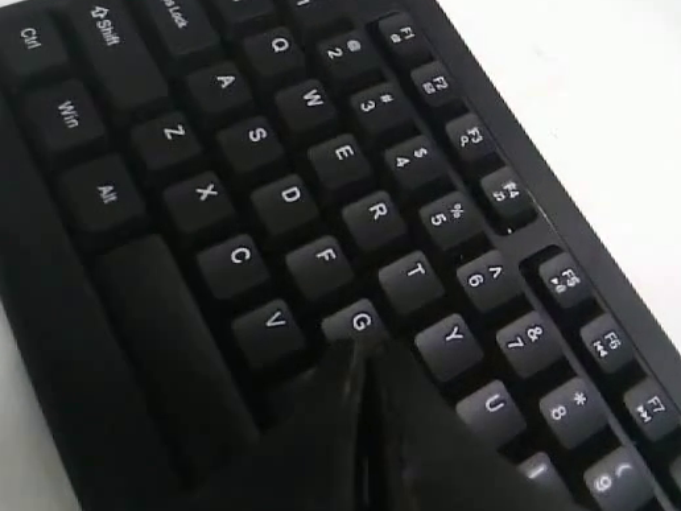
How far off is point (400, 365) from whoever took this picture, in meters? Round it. 0.10 meters
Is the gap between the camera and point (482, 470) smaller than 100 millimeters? yep
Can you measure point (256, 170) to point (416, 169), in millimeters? 44 millimeters
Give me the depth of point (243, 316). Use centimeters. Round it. 16 centimeters
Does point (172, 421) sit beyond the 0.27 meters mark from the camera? nope
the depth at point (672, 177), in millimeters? 225 millimeters
